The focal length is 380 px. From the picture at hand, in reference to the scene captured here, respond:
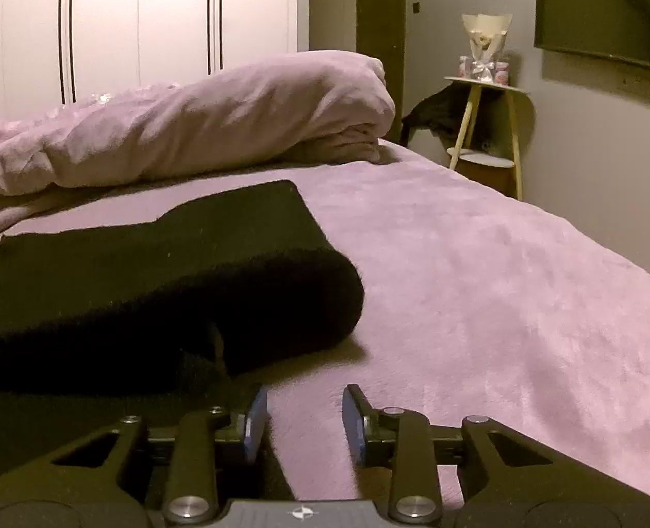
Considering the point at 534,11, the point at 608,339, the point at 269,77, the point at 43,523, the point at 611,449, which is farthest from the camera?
the point at 534,11

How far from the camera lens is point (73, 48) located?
141.5 centimetres

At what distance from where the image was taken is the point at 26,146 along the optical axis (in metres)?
0.404

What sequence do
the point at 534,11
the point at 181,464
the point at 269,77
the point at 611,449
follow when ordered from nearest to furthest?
1. the point at 181,464
2. the point at 611,449
3. the point at 269,77
4. the point at 534,11

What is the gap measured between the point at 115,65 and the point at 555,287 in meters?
2.056

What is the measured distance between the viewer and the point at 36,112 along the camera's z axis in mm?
1463

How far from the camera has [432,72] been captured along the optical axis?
2447 millimetres

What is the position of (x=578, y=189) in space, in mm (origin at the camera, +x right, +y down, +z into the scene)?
(1205, -385, 1531)

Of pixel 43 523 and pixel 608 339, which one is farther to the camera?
pixel 608 339

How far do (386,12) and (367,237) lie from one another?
3.312 m

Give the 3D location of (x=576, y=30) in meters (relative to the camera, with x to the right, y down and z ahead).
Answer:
(1.114, -1.062, 1.193)

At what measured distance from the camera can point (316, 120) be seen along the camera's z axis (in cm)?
53.3

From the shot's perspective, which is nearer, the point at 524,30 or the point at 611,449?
the point at 611,449

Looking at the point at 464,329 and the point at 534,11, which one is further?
the point at 534,11

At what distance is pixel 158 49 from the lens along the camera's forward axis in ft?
5.263

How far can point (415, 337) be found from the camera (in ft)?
0.676

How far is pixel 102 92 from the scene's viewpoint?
62.31 inches

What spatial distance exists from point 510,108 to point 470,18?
544 mm

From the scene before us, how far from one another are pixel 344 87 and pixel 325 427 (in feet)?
1.627

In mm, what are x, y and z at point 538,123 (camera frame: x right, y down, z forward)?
(1113, -757, 1701)

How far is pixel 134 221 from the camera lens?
373 mm

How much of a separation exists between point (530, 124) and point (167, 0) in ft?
6.444

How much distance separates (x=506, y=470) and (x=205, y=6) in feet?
7.039
